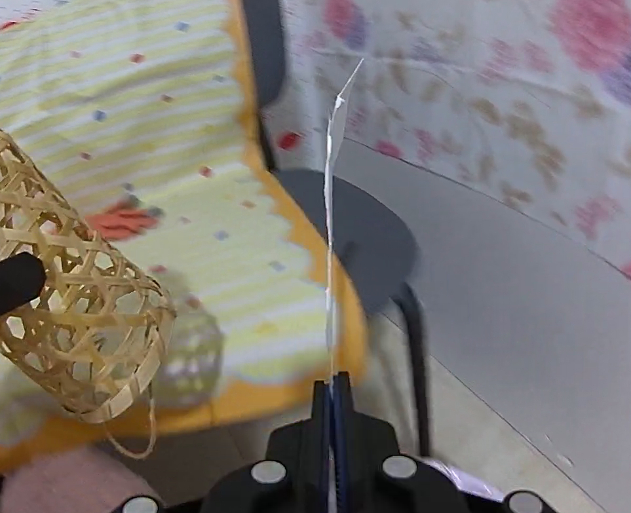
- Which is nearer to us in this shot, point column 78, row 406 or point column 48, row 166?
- point column 78, row 406
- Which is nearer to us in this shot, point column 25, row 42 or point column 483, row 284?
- point column 25, row 42
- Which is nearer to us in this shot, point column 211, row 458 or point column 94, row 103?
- point column 94, row 103
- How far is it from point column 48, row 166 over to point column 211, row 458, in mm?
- 585 millimetres
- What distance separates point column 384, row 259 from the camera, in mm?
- 347 millimetres
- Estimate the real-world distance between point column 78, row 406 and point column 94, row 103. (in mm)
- 480 millimetres
